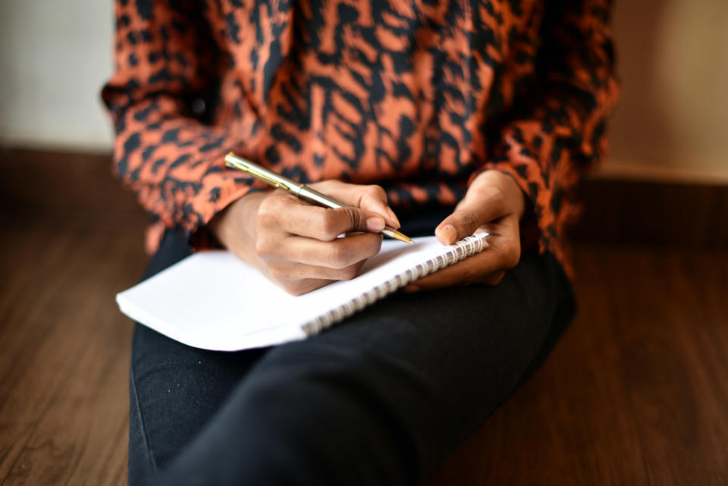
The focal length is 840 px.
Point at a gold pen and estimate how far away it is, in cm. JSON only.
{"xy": [298, 189], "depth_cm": 53.4}
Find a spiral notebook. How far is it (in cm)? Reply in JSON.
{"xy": [268, 308], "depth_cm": 52.2}
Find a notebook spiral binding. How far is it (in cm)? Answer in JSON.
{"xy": [396, 283], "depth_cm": 49.5}
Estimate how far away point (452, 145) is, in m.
0.62
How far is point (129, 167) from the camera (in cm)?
63.1
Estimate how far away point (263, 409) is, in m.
0.43
